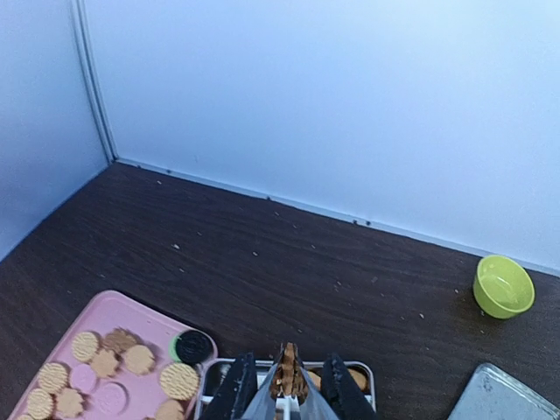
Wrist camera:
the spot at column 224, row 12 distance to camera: 16.5 inches
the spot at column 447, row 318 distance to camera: 15.0 inches
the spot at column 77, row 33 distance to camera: 19.9 inches
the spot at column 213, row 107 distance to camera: 21.3 inches
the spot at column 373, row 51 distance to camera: 15.0 inches
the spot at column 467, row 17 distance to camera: 11.6 inches
